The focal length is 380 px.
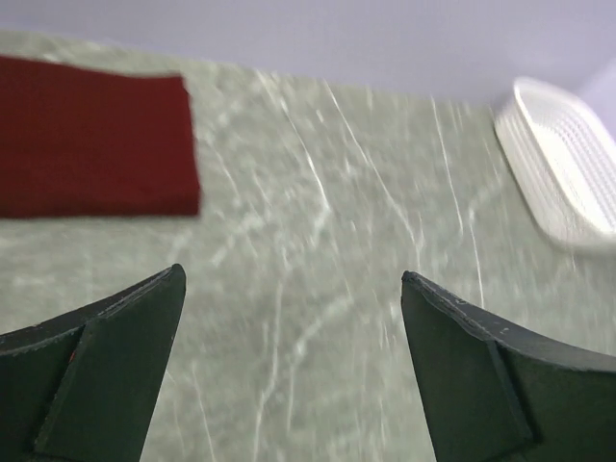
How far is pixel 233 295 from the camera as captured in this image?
0.407 m

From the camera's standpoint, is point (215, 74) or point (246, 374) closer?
point (246, 374)

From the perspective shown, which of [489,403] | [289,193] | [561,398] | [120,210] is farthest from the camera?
[289,193]

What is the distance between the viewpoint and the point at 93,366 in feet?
0.287

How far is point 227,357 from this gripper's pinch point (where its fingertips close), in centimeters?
25.9

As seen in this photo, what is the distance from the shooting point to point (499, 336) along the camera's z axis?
84 mm

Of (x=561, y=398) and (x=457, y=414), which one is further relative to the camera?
(x=457, y=414)

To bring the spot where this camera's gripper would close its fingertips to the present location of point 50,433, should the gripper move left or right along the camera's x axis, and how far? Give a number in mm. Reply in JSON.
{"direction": "left", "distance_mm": 45}

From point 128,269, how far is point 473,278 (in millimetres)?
456

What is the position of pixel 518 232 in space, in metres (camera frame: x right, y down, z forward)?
(0.362, -0.002, 0.640)

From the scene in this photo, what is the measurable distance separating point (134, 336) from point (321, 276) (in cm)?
35.9

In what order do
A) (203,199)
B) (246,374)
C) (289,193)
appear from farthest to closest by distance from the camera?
1. (289,193)
2. (203,199)
3. (246,374)

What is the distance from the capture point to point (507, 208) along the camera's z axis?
2.175 ft

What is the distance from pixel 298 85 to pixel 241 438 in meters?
0.519

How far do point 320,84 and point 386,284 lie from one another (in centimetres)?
36.8

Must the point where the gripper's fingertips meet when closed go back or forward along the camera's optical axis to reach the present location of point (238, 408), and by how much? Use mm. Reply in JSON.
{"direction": "forward", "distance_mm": 205}

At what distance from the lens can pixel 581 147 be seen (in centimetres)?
79.5

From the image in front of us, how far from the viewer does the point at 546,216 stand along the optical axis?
64.6 centimetres

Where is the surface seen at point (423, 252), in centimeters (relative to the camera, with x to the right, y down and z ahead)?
(16.8, 2.7, 53.8)

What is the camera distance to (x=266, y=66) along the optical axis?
0.610m

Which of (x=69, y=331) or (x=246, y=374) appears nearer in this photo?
(x=69, y=331)

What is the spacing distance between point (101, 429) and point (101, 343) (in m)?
0.022

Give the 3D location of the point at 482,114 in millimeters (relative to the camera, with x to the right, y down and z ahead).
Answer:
(374, -254, 795)

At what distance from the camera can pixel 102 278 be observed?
14.49 inches

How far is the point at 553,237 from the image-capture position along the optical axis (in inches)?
25.71

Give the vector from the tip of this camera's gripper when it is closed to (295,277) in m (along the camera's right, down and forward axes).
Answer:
(-0.007, 0.034, 0.296)

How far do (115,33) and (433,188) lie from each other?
52.1cm
